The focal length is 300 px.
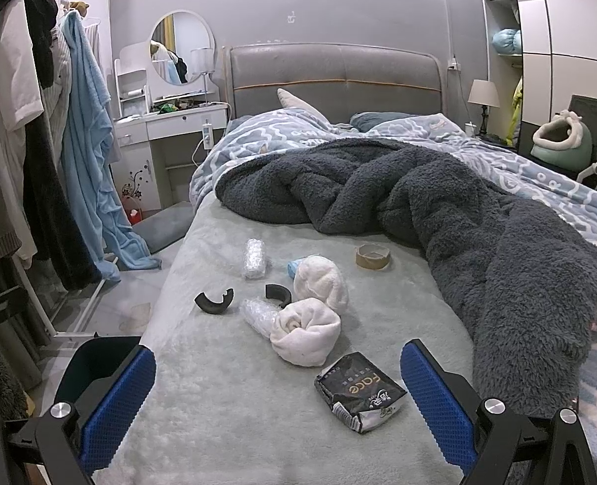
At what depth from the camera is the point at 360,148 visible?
65.5 centimetres

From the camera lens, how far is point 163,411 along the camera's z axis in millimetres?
230

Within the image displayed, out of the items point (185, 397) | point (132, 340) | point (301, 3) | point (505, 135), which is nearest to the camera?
point (185, 397)

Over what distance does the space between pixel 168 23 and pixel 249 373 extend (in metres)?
2.179

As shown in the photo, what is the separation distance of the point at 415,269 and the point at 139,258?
4.329ft

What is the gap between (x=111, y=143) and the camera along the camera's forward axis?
1.107 m

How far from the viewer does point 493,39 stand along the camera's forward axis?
177.2cm

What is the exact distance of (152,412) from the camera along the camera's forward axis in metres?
0.228

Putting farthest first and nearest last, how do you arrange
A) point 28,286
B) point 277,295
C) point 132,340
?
point 28,286, point 132,340, point 277,295

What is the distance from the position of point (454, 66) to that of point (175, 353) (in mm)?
2576

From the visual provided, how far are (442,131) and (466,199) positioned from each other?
1.439 metres

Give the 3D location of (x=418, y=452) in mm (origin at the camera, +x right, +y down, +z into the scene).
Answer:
(100, 165, 185)

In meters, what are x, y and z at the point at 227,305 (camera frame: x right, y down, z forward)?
(-0.087, 0.078, 0.363)

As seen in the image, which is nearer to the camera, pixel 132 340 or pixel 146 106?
pixel 132 340

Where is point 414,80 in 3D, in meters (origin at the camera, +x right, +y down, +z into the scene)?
(0.824, -1.131, 1.793)

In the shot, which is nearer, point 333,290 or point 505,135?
point 333,290

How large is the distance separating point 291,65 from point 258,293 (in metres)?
1.731

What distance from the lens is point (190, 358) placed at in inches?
11.60

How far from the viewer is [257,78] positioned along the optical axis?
5.435 ft

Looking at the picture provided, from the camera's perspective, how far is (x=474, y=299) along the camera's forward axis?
301 millimetres

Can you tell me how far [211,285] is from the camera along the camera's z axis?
1.384 ft

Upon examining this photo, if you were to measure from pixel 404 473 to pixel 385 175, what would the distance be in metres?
0.429

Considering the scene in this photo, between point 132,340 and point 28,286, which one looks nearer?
point 132,340
